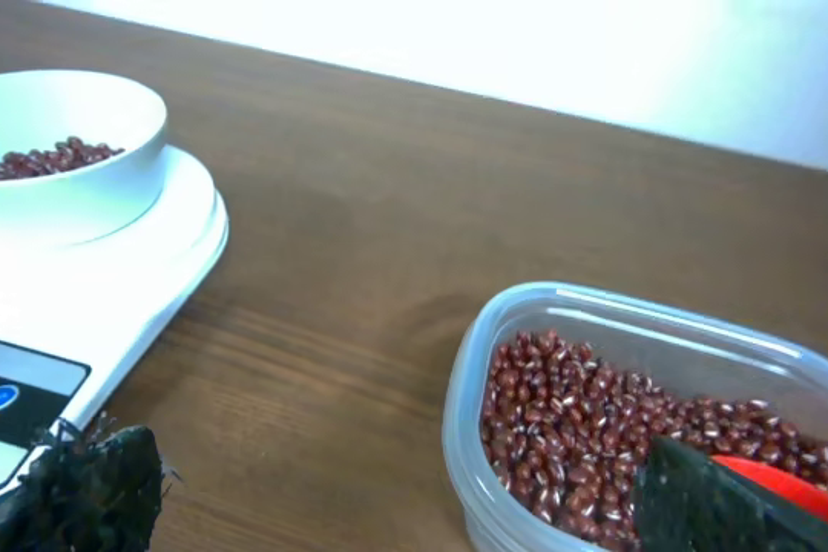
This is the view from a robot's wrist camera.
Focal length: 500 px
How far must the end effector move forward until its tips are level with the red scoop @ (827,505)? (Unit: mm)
51 millimeters.
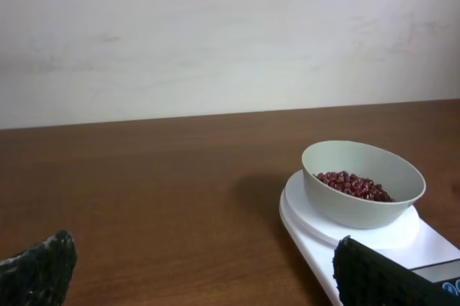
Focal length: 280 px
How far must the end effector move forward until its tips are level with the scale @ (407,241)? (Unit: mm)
133 millimeters.
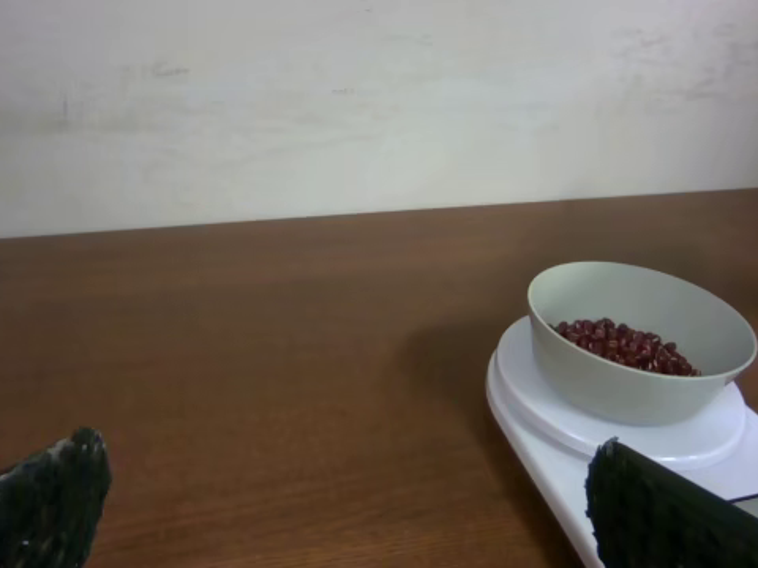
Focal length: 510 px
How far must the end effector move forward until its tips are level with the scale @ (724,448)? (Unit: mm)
133 millimeters.
